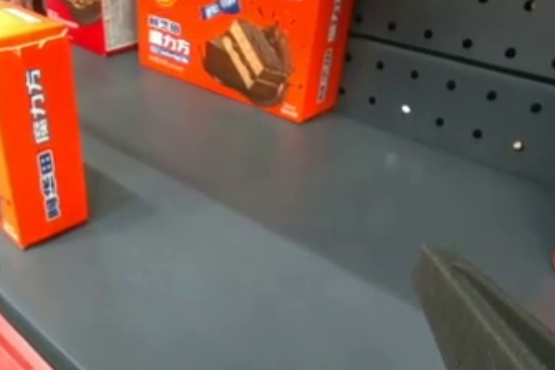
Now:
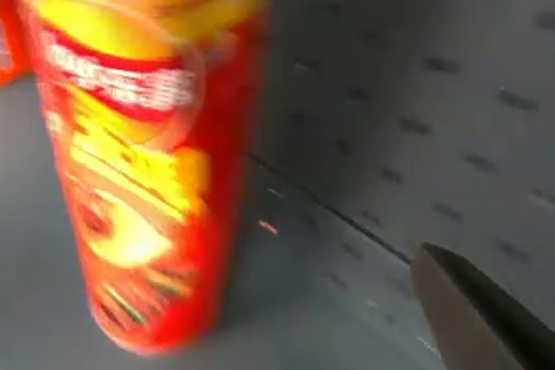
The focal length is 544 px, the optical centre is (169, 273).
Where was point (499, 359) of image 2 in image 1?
on the gripper
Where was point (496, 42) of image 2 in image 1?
out of view
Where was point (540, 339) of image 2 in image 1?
on the gripper
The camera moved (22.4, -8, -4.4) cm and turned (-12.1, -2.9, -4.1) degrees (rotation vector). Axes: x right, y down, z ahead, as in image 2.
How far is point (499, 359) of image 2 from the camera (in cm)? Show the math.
In image 1: it moves with the camera, so can't triangulate
Depth by eye ≈ 9.0 cm
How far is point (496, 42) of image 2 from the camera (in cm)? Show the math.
In image 1: out of view, so can't triangulate
Depth by eye ≈ 17.8 cm
